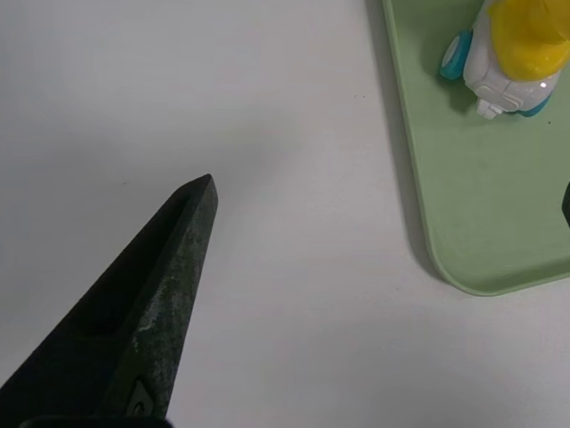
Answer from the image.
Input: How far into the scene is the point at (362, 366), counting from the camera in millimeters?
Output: 251 millimeters
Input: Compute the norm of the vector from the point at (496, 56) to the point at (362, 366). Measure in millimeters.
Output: 173 millimeters
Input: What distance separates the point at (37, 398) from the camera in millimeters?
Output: 70 millimeters
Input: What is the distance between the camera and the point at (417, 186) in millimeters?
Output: 241 millimeters
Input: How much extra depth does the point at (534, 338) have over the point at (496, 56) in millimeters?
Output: 44 millimeters
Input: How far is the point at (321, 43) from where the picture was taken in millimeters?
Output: 246 millimeters
